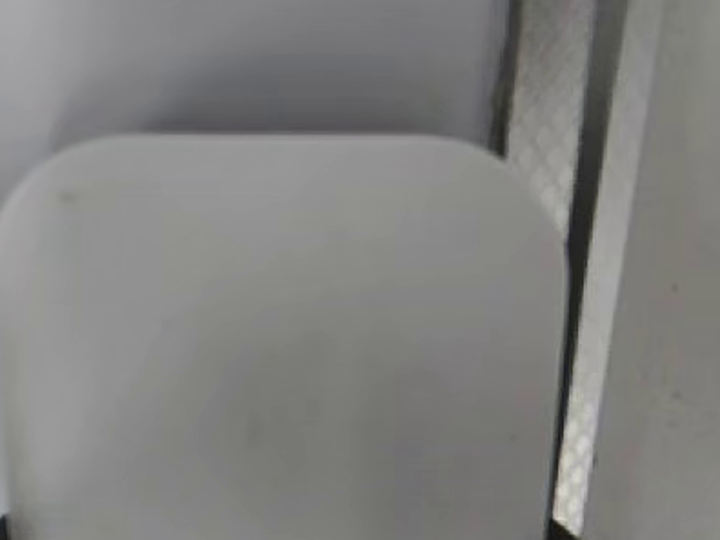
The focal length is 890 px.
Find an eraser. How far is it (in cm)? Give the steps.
Position in the image: (279, 471)
Edge pixels: (11, 492), (548, 492)
Size in pixels = 548 - 11 = 537 px
Physical size ~ 6.1 cm
Depth = focal length * physical size / size in pixels = 890 * 6.1 / 537 = 10.1 cm
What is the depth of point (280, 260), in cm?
9.5
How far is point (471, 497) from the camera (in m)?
0.10
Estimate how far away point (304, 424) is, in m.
0.10
